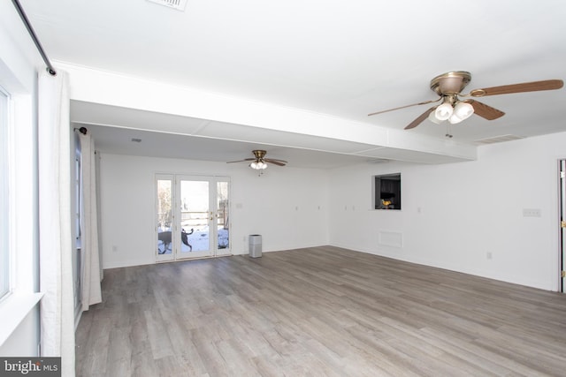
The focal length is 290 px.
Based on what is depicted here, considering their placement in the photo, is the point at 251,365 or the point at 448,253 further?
the point at 448,253

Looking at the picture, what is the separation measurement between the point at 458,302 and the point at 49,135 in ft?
16.2

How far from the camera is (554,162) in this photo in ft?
14.9

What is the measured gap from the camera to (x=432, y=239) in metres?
6.15

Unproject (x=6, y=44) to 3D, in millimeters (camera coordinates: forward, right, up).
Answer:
(1413, -1365, 712)

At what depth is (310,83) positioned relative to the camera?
2.56m

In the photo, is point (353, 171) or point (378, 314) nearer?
point (378, 314)

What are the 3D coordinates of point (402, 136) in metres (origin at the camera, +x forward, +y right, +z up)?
(4.18, 1.75, 0.76)

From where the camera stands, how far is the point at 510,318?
3.49m

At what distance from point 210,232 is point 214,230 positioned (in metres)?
0.10

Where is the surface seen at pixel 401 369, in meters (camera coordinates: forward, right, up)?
(2.45, 1.01, -1.55)

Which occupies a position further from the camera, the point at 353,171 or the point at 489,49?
the point at 353,171

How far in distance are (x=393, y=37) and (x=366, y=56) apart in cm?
26

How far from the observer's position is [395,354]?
2.69m

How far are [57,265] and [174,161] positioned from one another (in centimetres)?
529

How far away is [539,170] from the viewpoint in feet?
15.4

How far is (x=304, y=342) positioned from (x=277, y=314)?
0.77 metres

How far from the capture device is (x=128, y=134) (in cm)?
442

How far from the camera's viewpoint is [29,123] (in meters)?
1.79

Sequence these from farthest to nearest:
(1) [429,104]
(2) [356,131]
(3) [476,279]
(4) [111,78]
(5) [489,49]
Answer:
(3) [476,279] → (2) [356,131] → (1) [429,104] → (4) [111,78] → (5) [489,49]

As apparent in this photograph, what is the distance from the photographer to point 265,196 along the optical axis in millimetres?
8078

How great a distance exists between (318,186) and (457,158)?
14.2 ft

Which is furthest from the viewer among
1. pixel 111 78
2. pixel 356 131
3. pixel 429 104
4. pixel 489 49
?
pixel 356 131
